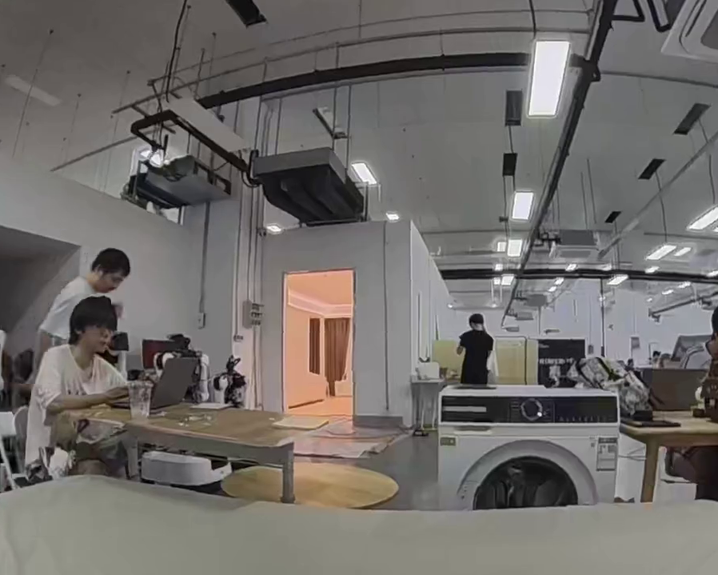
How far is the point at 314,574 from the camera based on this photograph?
65.6 cm

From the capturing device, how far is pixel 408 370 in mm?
6313

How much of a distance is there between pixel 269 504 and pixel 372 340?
5.373 metres

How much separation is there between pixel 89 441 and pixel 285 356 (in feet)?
16.815

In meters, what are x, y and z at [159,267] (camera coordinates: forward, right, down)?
(5.846, -2.685, -0.354)

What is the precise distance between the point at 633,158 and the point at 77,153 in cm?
988.1

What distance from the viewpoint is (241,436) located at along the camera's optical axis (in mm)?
1255

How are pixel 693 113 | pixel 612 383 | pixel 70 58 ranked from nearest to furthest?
pixel 612 383
pixel 70 58
pixel 693 113

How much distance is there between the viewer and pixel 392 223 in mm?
6732

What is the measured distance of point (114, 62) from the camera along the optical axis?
18.302 feet

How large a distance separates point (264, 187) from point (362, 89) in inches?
94.00

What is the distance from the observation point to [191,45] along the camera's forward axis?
18.213ft

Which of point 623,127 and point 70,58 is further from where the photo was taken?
point 623,127

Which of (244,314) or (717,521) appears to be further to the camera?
(244,314)

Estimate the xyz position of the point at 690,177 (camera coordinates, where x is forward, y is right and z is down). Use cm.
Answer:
(669.7, 581.8, -230.7)

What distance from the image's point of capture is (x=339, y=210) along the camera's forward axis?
256.06 inches

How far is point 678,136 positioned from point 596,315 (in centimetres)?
376.0

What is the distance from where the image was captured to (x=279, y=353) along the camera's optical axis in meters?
6.643

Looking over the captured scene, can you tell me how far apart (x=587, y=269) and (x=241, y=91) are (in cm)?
654.1

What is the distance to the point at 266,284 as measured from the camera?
6844 millimetres

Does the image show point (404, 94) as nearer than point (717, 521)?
No

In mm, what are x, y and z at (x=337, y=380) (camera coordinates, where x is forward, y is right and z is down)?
(6683, -323, 1373)

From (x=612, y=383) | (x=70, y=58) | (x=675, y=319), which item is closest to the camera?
(x=612, y=383)
